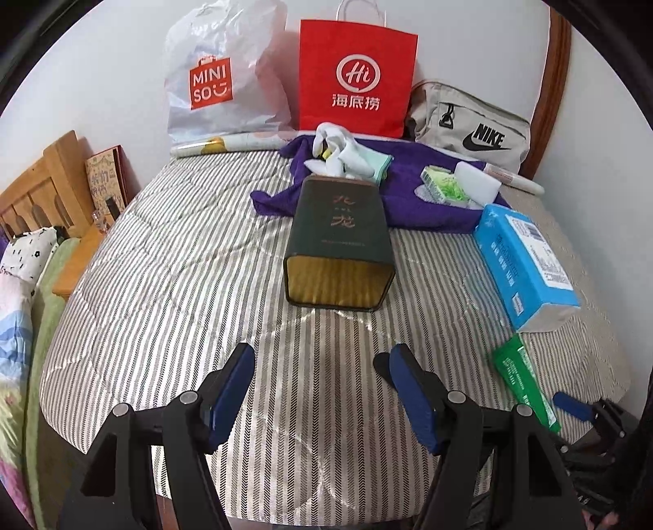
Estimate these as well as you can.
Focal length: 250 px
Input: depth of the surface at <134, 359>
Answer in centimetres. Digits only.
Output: 17
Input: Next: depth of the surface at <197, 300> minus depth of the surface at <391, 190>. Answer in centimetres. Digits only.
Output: -12
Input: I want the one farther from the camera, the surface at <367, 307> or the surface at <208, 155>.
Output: surface at <208, 155>
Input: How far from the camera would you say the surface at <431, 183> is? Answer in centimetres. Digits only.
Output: 33
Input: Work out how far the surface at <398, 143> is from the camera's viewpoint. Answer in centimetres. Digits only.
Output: 39
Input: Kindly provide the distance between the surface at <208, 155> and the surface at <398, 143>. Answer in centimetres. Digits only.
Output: 36
